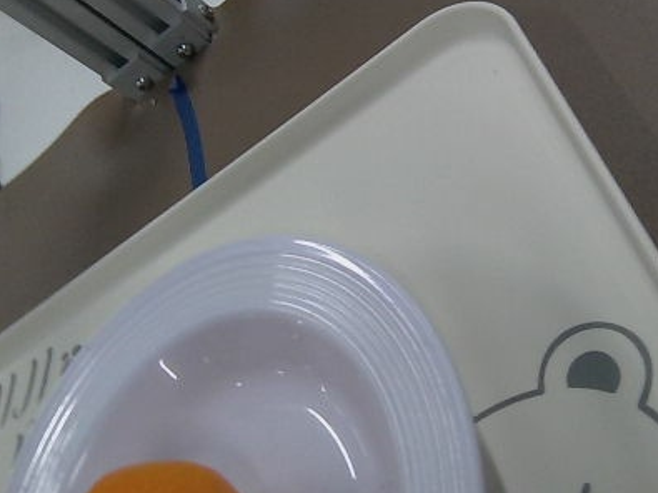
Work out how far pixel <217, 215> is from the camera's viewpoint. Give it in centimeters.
37.6 cm
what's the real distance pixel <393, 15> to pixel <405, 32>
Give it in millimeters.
33 mm
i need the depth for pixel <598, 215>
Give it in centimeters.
25.3 cm
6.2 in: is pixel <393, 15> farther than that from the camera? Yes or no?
yes
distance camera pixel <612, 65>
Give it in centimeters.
27.5 cm
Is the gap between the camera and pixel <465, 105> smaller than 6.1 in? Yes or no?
no
